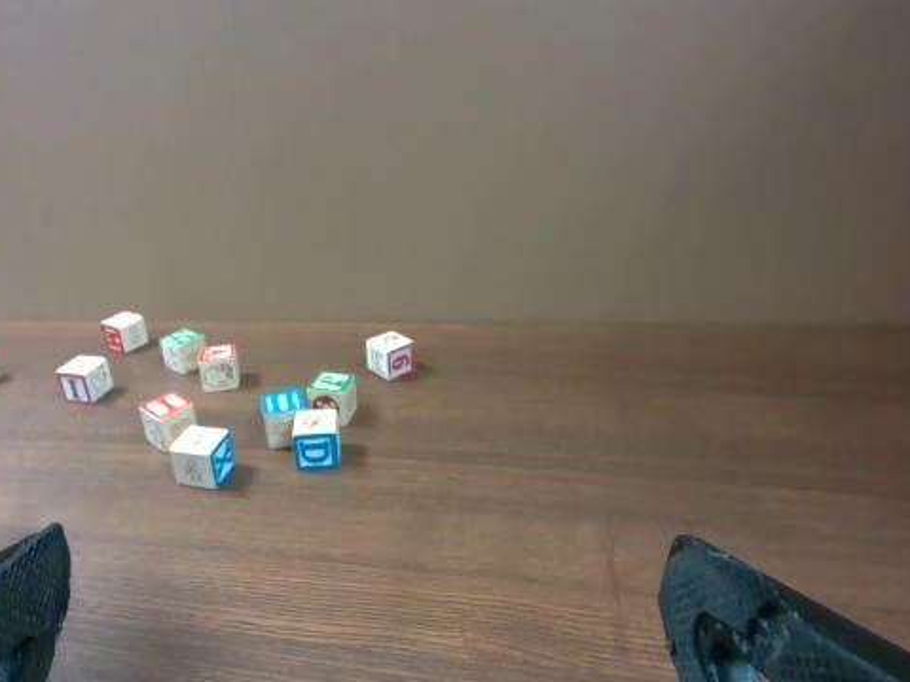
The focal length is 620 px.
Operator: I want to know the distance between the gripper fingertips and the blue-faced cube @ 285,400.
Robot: about 0.350 meters
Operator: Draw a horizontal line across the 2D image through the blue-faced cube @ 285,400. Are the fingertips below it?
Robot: yes
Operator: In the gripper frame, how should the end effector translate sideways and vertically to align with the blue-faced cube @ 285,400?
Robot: left 0.060 meters; down 0.152 meters
